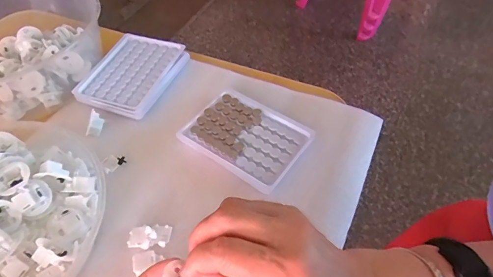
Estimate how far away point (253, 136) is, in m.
0.404
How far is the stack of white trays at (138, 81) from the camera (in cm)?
47.9
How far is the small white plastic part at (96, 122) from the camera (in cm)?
42.3
